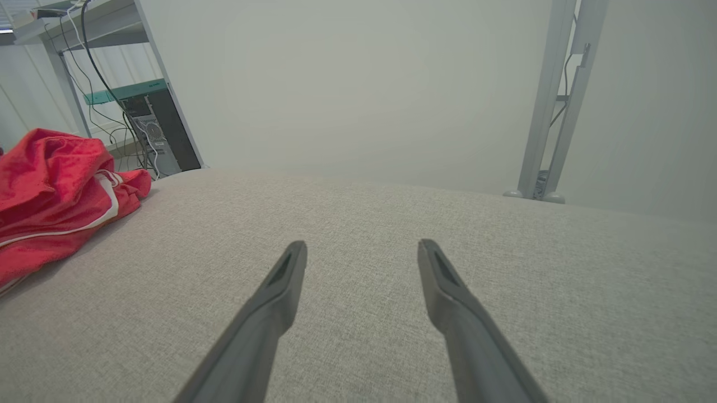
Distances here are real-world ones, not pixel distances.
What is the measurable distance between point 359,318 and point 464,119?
484 millimetres

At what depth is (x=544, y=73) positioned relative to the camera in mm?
441

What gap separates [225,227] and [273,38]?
509 mm

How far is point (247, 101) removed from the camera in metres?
0.704

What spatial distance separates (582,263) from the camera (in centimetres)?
19.4

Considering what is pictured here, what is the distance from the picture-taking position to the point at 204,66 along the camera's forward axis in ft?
2.290

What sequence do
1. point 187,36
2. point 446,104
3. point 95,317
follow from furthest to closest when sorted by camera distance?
point 187,36, point 446,104, point 95,317

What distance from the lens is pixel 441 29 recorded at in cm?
46.8

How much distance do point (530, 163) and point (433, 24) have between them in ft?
1.011

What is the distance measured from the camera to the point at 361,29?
51.8 centimetres

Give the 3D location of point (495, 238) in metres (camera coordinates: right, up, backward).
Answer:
(0.115, -0.013, -0.228)

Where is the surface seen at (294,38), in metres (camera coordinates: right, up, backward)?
(-0.134, 0.392, -0.574)

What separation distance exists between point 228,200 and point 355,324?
27.0 centimetres

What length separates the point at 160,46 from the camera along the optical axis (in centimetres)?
71.2

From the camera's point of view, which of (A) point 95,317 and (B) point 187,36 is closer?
(A) point 95,317

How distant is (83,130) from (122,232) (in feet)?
4.065

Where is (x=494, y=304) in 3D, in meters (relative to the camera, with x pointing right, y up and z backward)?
(0.085, -0.051, -0.169)

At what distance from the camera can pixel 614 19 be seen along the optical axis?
1.225 feet

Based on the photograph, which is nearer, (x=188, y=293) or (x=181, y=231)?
(x=188, y=293)

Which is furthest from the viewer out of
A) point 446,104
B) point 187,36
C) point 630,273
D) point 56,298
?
point 187,36

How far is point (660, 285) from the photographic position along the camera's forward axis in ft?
0.558

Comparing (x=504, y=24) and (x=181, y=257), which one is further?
(x=504, y=24)

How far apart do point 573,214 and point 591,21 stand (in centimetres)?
35.1
